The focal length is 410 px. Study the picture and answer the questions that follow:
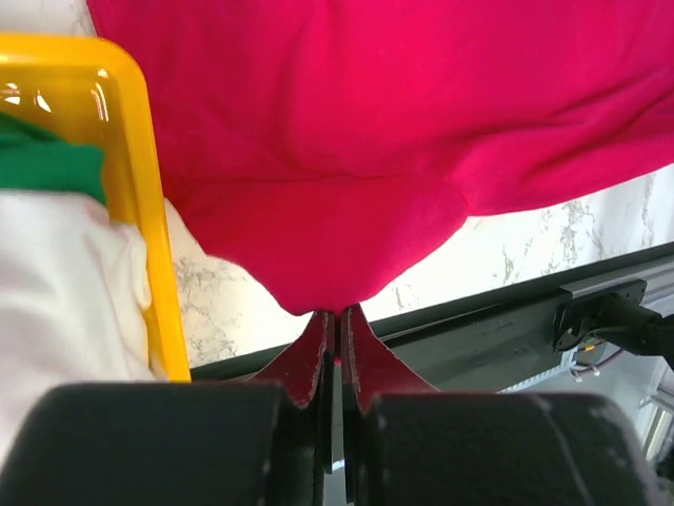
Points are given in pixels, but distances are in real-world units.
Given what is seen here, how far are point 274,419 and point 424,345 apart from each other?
0.406 m

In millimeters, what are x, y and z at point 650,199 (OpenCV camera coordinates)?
(416, -75, 552)

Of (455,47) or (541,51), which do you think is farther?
(541,51)

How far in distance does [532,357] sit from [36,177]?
0.545 metres

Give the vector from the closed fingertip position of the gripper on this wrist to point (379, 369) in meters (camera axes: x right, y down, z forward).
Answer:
(0.009, 0.005, -0.066)

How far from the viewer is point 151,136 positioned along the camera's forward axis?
0.623ft

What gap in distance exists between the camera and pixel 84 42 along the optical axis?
166 mm

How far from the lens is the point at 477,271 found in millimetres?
426

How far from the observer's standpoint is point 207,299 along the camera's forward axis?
0.963 feet

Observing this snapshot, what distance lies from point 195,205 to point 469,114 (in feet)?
0.771

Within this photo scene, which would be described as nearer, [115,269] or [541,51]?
[115,269]

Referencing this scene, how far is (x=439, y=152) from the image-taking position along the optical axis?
0.340 metres

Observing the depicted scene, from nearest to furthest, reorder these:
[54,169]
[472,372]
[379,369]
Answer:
1. [379,369]
2. [54,169]
3. [472,372]

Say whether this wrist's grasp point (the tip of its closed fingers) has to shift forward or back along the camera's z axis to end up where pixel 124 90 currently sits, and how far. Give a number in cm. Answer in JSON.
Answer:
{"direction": "forward", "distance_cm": 2.7}

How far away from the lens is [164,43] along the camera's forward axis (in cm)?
22.6

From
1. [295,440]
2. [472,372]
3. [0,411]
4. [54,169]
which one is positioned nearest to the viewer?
[295,440]

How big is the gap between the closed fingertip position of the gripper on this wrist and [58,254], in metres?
0.106

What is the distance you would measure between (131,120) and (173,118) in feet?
0.204

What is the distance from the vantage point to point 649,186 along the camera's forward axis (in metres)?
0.539

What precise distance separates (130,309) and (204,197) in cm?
9.0

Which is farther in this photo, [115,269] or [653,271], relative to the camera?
[653,271]

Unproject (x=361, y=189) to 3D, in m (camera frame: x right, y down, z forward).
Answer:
(0.014, -0.049, 0.309)

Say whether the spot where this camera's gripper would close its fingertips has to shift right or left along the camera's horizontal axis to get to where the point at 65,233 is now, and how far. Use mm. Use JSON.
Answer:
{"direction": "left", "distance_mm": 102}

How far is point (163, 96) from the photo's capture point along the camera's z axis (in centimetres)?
23.5

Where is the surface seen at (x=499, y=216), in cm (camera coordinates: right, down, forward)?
(15.7, -3.8, 41.4)

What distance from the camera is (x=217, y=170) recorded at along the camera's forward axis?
262mm

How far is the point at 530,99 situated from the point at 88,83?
34.7cm
